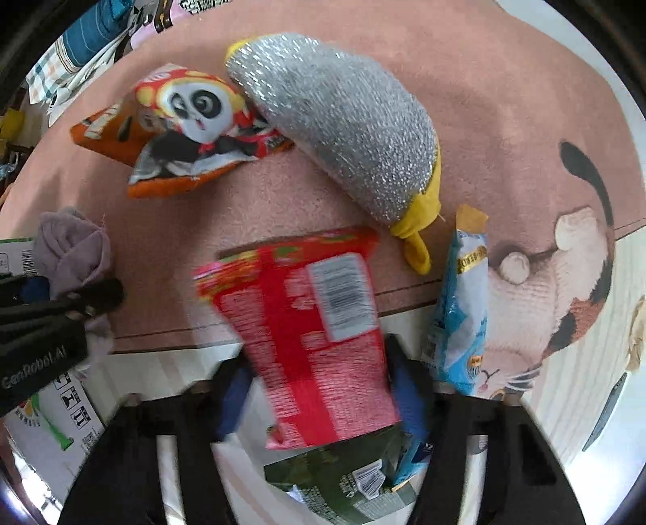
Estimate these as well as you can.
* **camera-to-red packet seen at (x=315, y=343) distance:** 10.1 cm.
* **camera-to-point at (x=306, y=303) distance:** 10.0 cm.
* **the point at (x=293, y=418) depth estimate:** 10.5 cm.
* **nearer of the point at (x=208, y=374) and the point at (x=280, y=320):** The point at (x=280, y=320).
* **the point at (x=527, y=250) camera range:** 11.9 cm.
